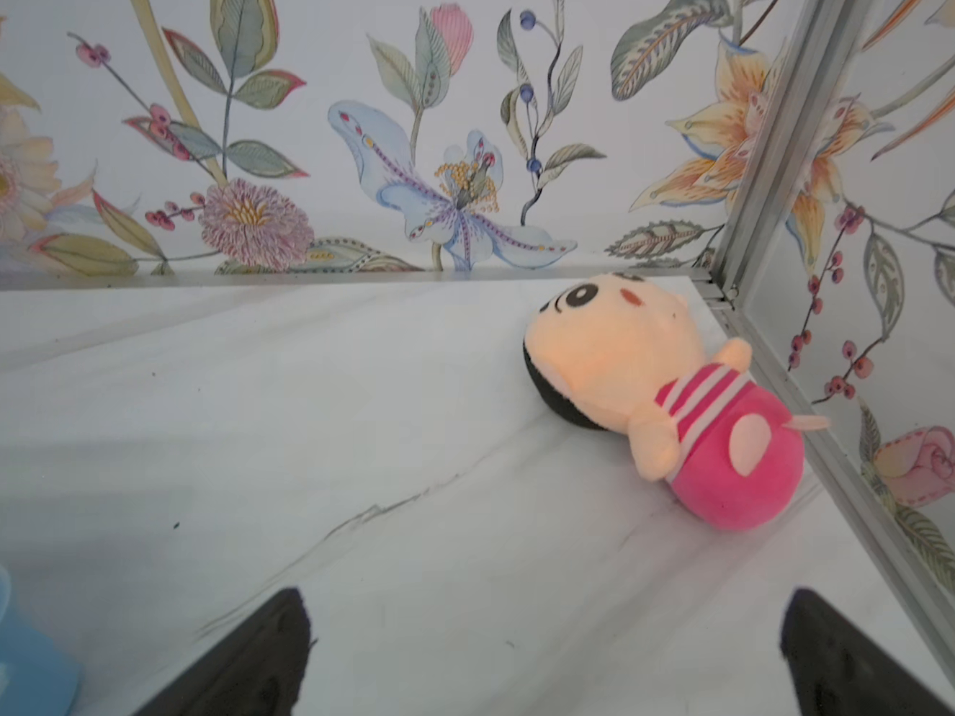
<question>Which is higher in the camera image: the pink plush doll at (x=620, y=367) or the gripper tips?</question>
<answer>the pink plush doll at (x=620, y=367)</answer>
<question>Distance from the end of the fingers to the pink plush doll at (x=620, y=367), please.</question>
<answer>about 19.1 cm</answer>
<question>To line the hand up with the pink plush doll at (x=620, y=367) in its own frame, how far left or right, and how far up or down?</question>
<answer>right 4.8 cm / down 4.7 cm</answer>
